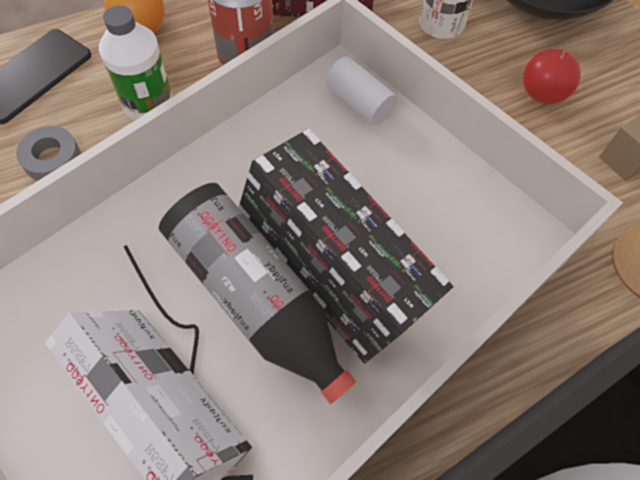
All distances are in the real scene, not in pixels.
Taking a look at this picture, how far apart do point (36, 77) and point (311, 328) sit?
498 millimetres

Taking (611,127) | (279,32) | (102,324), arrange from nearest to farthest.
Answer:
(102,324) < (279,32) < (611,127)

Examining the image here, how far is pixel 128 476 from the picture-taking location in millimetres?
523

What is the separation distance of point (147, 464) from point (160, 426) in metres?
0.03

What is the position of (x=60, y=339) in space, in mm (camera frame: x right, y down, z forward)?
(-216, 83, 492)

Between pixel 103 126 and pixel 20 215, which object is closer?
pixel 20 215

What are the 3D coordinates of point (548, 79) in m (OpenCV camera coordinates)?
(0.267, -0.187, 0.691)

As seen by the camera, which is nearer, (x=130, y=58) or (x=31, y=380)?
(x=31, y=380)

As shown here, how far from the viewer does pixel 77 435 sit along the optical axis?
0.54 metres

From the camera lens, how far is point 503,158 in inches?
26.13

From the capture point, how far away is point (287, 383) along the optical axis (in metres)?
0.56

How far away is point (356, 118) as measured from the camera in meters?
0.72

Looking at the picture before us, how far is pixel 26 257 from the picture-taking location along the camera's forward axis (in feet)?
2.03

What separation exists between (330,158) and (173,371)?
235 millimetres

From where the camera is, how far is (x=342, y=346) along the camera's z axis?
1.914 ft

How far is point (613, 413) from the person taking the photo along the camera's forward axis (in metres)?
0.56

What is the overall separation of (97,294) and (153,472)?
0.720ft
